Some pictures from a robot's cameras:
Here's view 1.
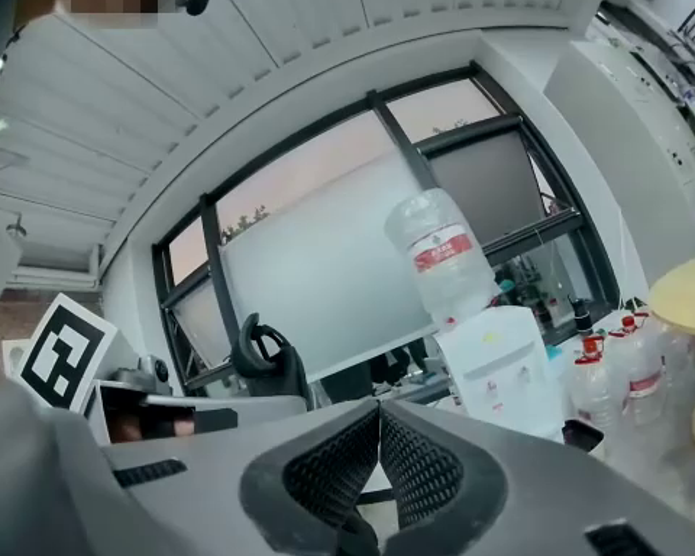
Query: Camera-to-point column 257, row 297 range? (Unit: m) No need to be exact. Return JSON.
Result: {"result_m": 1.6}
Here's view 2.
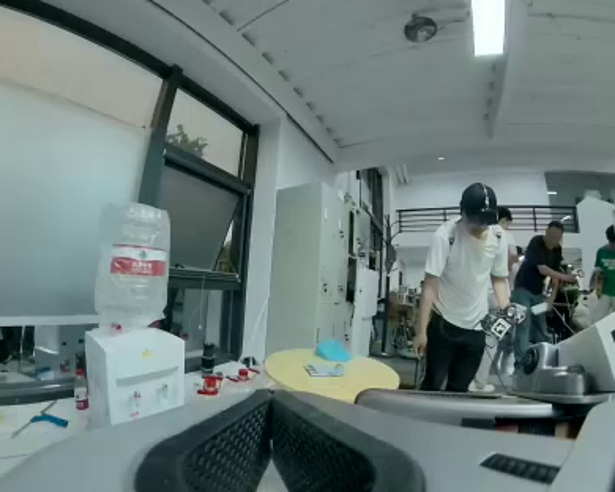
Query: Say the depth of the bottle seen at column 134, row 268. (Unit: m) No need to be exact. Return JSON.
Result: {"result_m": 0.7}
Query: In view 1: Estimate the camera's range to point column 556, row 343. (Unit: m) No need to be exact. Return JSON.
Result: {"result_m": 0.9}
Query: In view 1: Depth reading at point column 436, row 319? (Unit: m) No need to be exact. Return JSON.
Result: {"result_m": 0.7}
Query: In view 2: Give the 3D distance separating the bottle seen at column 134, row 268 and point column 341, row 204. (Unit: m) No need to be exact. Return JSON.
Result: {"result_m": 1.7}
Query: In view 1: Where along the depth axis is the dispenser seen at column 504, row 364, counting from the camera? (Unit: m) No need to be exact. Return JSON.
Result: {"result_m": 0.5}
